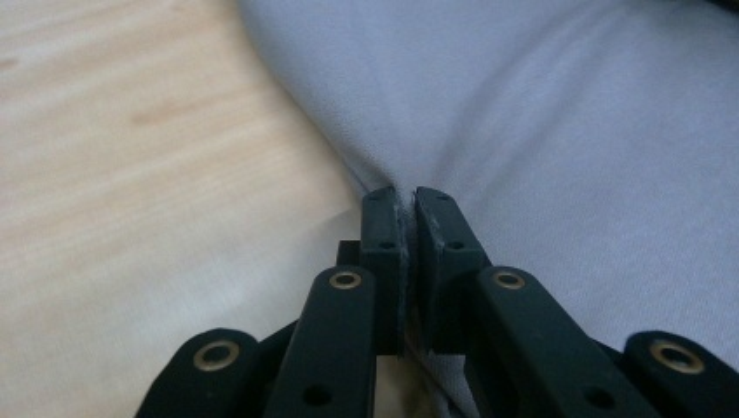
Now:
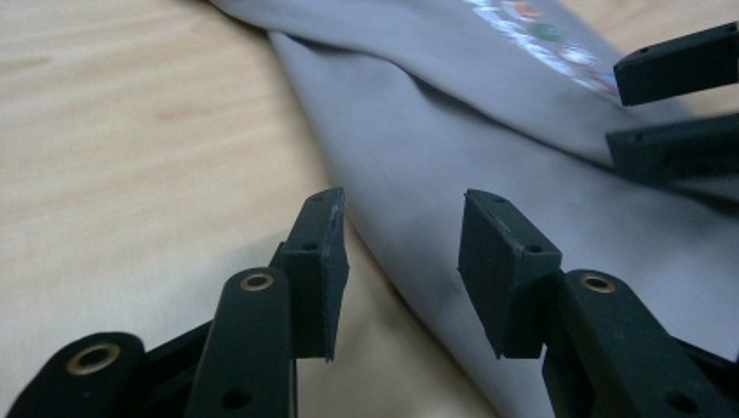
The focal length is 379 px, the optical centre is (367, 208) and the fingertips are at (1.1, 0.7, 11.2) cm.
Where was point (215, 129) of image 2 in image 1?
[199, 131]
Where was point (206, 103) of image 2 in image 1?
[188, 99]
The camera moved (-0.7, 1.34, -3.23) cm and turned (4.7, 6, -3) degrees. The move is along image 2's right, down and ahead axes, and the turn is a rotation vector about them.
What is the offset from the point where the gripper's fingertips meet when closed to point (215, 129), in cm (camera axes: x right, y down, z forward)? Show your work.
Match in image 1: (199, 131)
Lens distortion: small
Without the rotation = (199, 131) rotated by (-4.7, -6, 3) degrees = (156, 150)
Disparity in x = 156 - 215 = -59 px
Pixels from centre = 156 - 367 = -211 px
Depth = (focal length × move right - pixels from centre × move ahead) / disparity = (379 × (-0.7) - (-211) × (-3.23)) / (-59) = (-265.3 - 681.53) / (-59) = -946.83 / (-59) = 16.0 cm
Right of the camera = (x - centre x) × depth / focal length = (215 - 367) × 16.0 / 379 = -6.4 cm
Down from the camera = (y - centre y) × depth / focal length = (129 - 208) × 16.0 / 379 = -3.3 cm
From the fingertips = (right, down, depth) - fingertips = (-6.4, -3.3, 16.0) - (1.1, 0.7, 11.2) = (-7.5, -4.0, 4.8) cm
Between the fingers? no
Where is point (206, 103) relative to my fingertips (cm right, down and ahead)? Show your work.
Match in image 1: (188, 99)
Lens distortion: small
Without the rotation = (188, 99) rotated by (-4.7, -6, 3) degrees = (147, 116)
Disparity in x = 147 - 206 = -59 px
Pixels from centre = 147 - 367 = -220 px
Depth = (focal length × move right - pixels from centre × move ahead) / disparity = (379 × (-0.7) - (-220) × (-3.23)) / (-59) = (-265.3 - 710.6) / (-59) = -975.9 / (-59) = 16.5 cm
Right of the camera = (x - centre x) × depth / focal length = (206 - 367) × 16.5 / 379 = -7.0 cm
Down from the camera = (y - centre y) × depth / focal length = (103 - 208) × 16.5 / 379 = -4.6 cm
From the fingertips = (right, down, depth) - fingertips = (-7.0, -4.6, 16.5) - (1.1, 0.7, 11.2) = (-8.1, -5.3, 5.3) cm
Between the fingers? no
